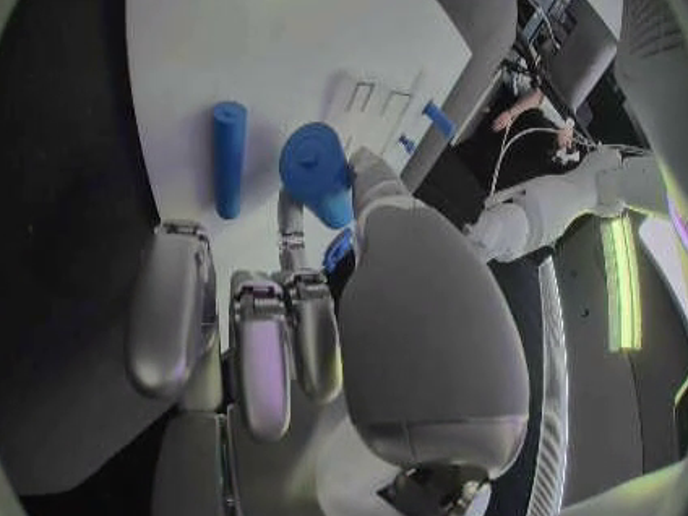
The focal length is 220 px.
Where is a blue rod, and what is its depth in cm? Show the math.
Pixel: (229, 159)
Endpoints: (229, 101), (229, 219)
Span in the image = 219 − 101 = 118 px
Physical span ≈ 4.8 cm
Distance from the camera = focal length × physical span / span in the image = 220 × 4.8 / 118 = 8.9 cm
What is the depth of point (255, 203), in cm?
14.0
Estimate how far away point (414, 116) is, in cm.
23.9
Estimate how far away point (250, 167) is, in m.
0.116
